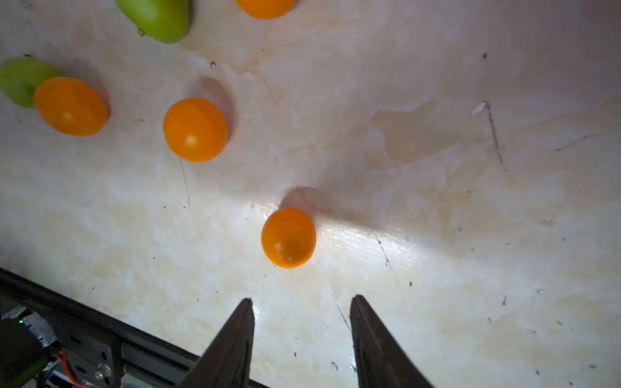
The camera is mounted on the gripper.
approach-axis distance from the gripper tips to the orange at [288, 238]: 3.2 cm.
